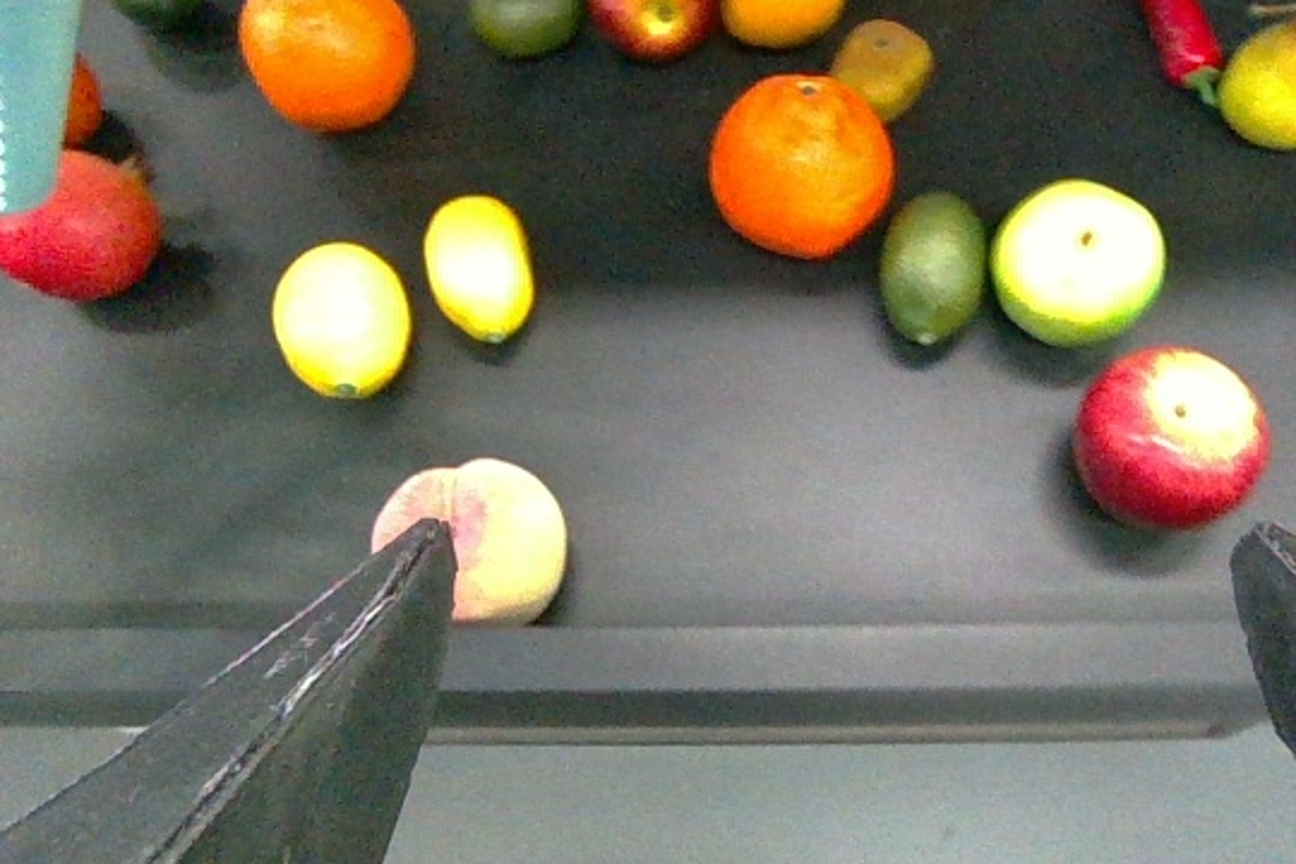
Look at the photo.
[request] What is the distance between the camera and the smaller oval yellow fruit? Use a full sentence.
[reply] From the lens, the smaller oval yellow fruit is about 50.1 centimeters away.
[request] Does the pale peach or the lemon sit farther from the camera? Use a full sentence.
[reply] Checking the pale peach against the lemon, the farther from the camera turns out to be the lemon.
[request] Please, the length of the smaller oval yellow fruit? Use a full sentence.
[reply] End to end, the smaller oval yellow fruit spans about 8.1 centimeters.
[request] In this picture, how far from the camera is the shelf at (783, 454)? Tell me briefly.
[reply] The depth of the shelf is 48.5 centimeters.
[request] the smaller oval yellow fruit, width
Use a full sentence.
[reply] The physical width of the smaller oval yellow fruit comes out to 5.5 centimeters.
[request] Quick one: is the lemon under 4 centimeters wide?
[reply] No
